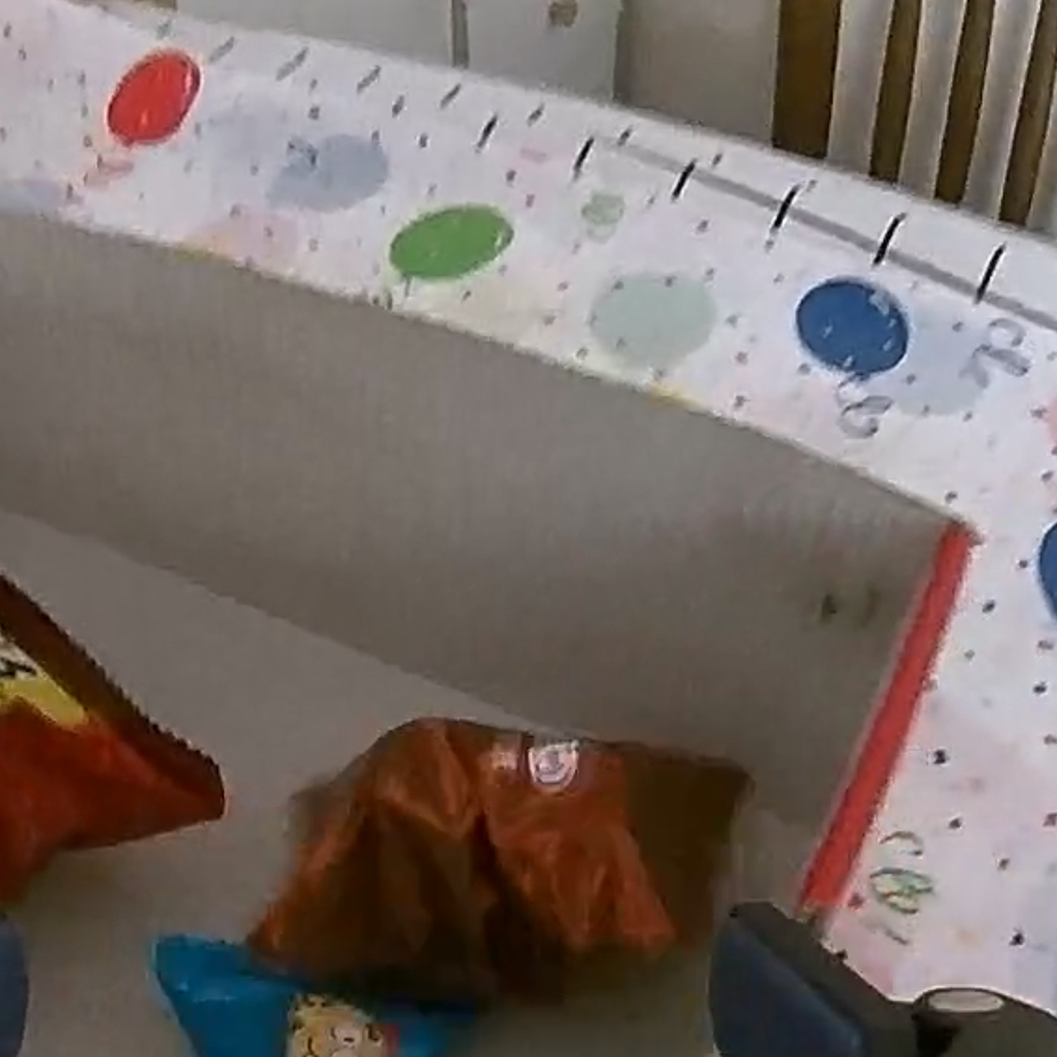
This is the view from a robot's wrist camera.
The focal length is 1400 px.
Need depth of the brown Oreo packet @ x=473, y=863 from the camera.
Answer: Seen from the camera, the brown Oreo packet @ x=473, y=863 lies at a depth of 261 mm.
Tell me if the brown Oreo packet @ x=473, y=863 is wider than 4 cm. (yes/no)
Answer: Yes
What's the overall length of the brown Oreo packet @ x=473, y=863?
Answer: The span of the brown Oreo packet @ x=473, y=863 along its longest direction is 84 mm.
